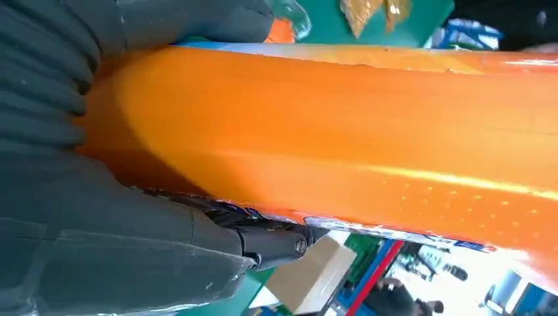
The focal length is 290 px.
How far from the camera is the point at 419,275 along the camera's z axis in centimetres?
370.9

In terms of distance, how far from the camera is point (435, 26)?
849 mm

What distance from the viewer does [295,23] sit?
0.356 m
